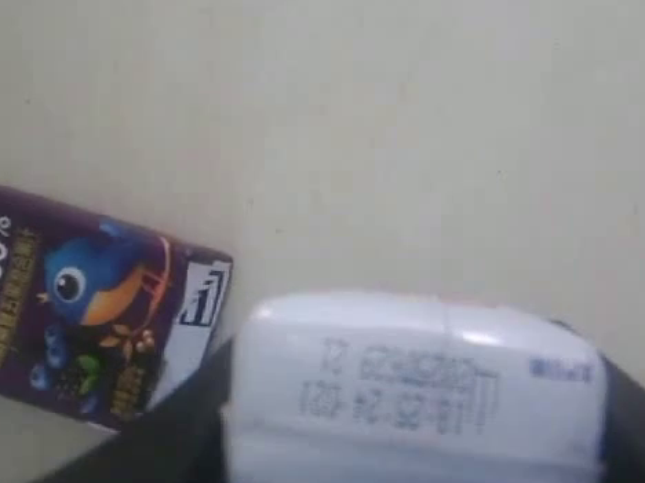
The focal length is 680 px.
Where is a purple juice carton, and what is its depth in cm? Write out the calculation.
Location: (88, 311)
Edge pixels: (39, 406), (97, 215)
Span in the image = sqrt((97 - 39)^2 + (406 - 215)^2) = 200 px
True span ≈ 5.0 cm
Distance from the camera = focal length * true span / span in the image = 680 * 5.0 / 200 = 17.0 cm
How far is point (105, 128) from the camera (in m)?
0.207
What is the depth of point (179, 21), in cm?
20.9
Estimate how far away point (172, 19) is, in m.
0.209
